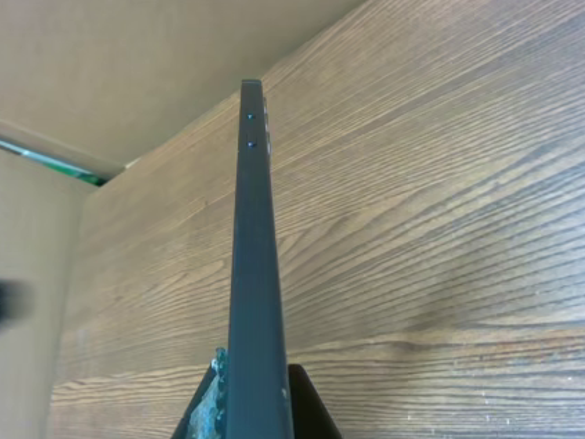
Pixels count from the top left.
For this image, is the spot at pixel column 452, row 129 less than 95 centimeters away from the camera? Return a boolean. True
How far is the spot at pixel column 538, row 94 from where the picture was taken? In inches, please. 13.9 inches
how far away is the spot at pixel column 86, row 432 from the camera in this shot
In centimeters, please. 66.9 centimeters
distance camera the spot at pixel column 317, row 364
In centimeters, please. 41.8 centimeters
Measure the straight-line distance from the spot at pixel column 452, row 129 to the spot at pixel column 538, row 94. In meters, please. 0.068 meters
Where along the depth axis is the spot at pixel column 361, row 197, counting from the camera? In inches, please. 17.3 inches
